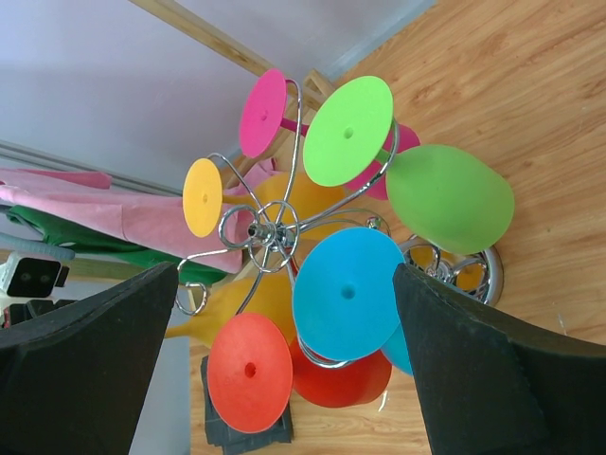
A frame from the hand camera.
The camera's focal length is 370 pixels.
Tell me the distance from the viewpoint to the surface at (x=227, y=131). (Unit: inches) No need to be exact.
36 in
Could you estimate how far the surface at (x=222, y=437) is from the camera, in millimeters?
747 mm
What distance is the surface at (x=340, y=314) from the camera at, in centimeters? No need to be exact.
20 cm
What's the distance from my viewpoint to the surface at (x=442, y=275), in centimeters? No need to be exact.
49 cm
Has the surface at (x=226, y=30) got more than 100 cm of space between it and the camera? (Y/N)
N
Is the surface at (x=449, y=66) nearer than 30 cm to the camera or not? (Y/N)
N
